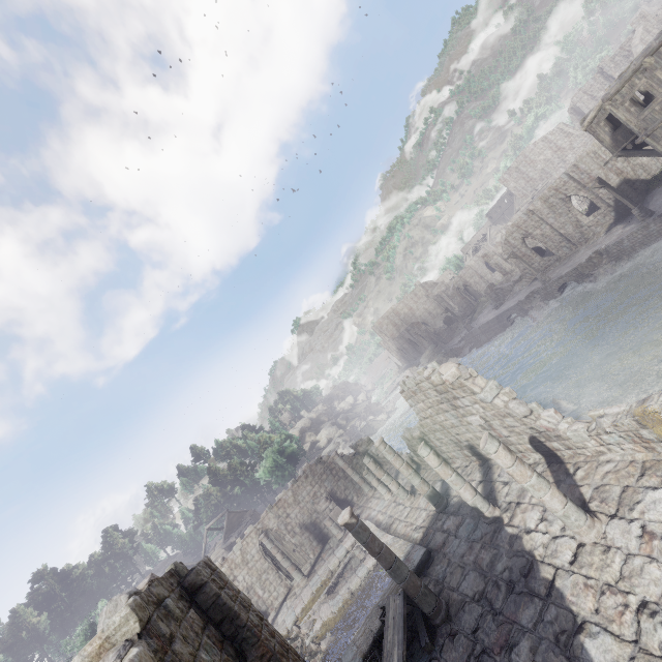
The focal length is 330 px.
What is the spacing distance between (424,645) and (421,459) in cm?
1091

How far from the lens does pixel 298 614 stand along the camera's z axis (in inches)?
695

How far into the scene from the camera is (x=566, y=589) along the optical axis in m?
7.69

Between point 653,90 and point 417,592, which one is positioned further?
point 653,90

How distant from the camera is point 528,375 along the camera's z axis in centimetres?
2678

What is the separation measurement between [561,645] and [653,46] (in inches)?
956

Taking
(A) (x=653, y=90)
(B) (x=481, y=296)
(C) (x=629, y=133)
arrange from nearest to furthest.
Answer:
(A) (x=653, y=90)
(C) (x=629, y=133)
(B) (x=481, y=296)

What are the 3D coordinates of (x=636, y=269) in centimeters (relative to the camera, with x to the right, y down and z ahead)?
(2268, -457, 2456)

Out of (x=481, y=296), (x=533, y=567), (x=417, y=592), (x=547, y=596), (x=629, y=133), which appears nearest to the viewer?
(x=547, y=596)

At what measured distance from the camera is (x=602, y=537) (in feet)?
25.9

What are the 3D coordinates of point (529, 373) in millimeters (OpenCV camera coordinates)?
(16120, 3493, 26938)

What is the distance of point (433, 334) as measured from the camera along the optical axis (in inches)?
2505

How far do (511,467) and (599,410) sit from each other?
346 cm

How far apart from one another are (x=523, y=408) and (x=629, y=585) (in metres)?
5.05

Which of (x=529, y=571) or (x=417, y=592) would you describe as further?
(x=417, y=592)

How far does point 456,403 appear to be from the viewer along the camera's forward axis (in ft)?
43.3

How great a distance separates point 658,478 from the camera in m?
7.86

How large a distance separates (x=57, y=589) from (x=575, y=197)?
109 meters

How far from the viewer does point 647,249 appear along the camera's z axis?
2517 centimetres

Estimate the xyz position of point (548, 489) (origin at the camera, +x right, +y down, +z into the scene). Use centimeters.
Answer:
(540, 393, 820)

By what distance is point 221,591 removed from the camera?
260 inches

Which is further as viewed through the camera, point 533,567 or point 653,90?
point 653,90

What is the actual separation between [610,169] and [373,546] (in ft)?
124
